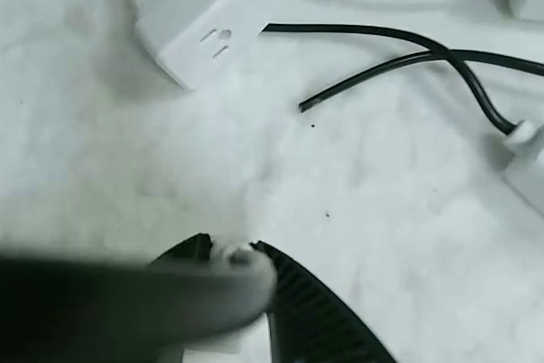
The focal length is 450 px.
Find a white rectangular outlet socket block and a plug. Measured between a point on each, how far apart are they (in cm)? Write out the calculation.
White rectangular outlet socket block: pixel (537, 2), depth ≈ 17.2 cm
Plug: pixel (196, 24), depth ≈ 15.3 cm
Offset in the image plane ≈ 12.9 cm
Depth offset = 17.2 − 15.3 = 1.9 cm
Distance = √(offset in the image plane² + depth offset²) = √(12.9² + 1.9²) = 13.0 cm
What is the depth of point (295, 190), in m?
0.17
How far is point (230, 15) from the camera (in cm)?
15.8
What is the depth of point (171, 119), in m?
0.18
